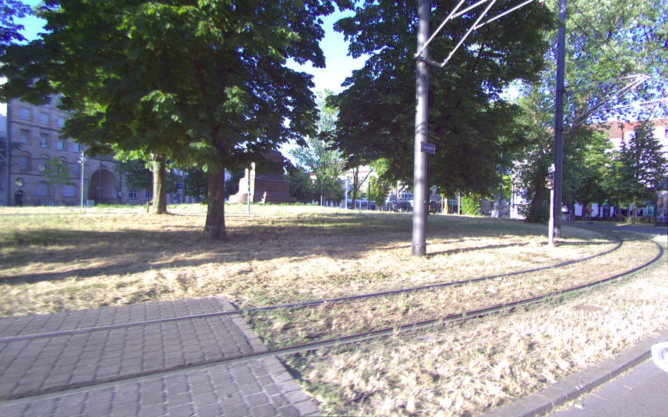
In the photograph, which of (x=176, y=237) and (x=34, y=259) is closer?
(x=34, y=259)

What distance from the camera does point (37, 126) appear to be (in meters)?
59.0

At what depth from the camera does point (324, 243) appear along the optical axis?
10.1 metres

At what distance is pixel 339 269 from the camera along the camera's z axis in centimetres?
724

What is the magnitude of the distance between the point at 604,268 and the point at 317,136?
29.7 ft

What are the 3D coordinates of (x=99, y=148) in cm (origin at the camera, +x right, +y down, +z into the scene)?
(-629, -159, 909)

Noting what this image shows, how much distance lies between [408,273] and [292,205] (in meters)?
25.4

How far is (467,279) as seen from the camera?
6.99 m

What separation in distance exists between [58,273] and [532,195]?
101ft

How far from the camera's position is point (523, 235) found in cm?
1463

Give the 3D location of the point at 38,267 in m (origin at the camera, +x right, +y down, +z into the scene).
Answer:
(-5.26, 0.96, 6.05)

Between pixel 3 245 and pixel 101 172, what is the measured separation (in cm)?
8104

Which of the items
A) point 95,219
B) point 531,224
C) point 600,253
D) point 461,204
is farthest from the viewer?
point 461,204

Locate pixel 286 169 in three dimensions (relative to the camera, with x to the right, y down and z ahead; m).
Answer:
(-1.39, -1.10, 9.46)

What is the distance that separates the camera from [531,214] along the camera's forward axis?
27.8 metres

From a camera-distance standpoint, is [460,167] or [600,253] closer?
[600,253]

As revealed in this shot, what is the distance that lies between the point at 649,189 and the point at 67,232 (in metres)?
56.3

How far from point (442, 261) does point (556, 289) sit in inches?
113

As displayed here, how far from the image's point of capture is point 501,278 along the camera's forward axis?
723 cm

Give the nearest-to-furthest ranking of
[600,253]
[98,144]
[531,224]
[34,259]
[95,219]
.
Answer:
1. [34,259]
2. [98,144]
3. [600,253]
4. [95,219]
5. [531,224]

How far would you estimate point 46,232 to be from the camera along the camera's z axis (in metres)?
9.25

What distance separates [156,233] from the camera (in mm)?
10185

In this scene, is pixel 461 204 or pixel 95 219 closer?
pixel 95 219
